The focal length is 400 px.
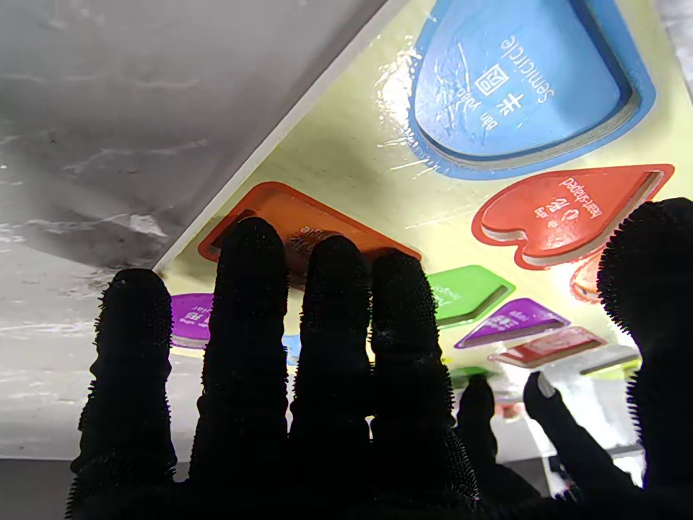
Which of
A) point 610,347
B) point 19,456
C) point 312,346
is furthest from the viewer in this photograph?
point 19,456

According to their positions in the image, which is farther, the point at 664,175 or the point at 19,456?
the point at 19,456

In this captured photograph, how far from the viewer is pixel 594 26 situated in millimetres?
75

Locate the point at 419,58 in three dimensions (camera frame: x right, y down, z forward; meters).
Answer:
(0.013, -0.038, 0.075)

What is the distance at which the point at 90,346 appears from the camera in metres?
0.163

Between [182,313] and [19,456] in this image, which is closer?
[182,313]

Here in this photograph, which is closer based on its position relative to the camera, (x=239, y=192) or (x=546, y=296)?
(x=239, y=192)

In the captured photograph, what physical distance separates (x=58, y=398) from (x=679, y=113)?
0.297m

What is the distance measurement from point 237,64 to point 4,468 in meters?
0.457

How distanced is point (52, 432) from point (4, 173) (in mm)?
287

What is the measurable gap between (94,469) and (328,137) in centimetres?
8.7

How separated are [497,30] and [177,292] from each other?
112 millimetres

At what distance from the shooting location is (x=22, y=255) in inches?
4.23

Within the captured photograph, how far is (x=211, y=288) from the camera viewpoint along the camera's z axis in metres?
0.128

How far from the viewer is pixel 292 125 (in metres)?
0.084

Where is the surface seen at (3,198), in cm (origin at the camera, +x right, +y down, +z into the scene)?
(-8.3, -1.5, 8.9)

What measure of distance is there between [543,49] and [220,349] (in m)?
0.089

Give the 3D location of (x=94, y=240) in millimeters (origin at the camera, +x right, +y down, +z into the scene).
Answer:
(-71, -5, 107)

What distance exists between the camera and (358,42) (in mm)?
71

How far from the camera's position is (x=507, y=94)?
0.084m

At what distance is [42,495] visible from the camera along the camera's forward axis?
0.349 metres

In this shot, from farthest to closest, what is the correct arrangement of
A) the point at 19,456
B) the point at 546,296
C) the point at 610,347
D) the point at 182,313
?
the point at 19,456
the point at 610,347
the point at 546,296
the point at 182,313

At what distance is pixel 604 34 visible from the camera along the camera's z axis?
7.6 centimetres
